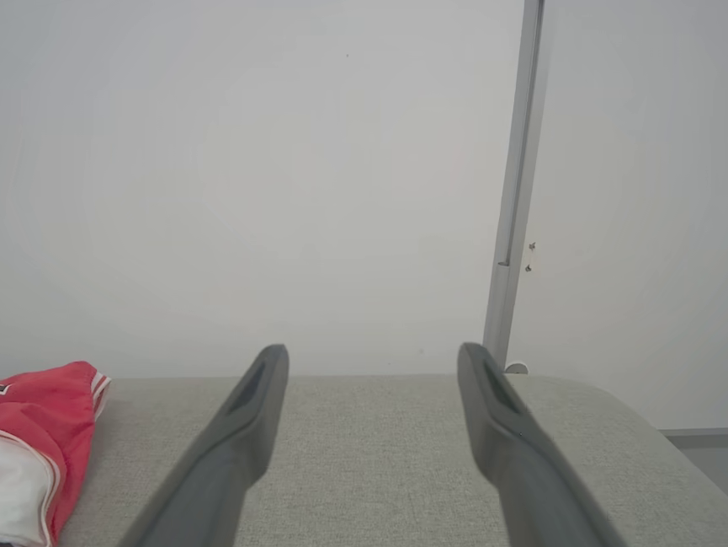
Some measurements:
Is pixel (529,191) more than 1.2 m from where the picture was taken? no
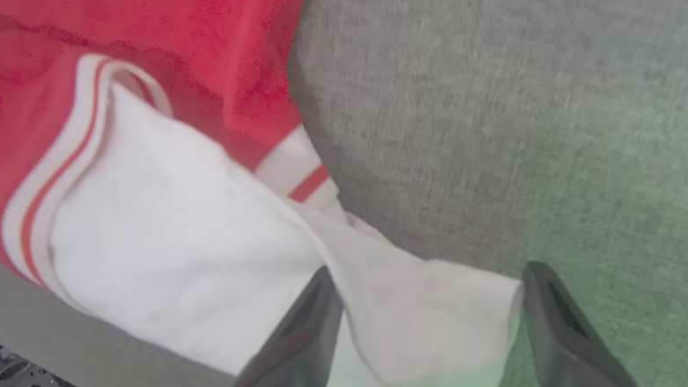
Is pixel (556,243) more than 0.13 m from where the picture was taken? no
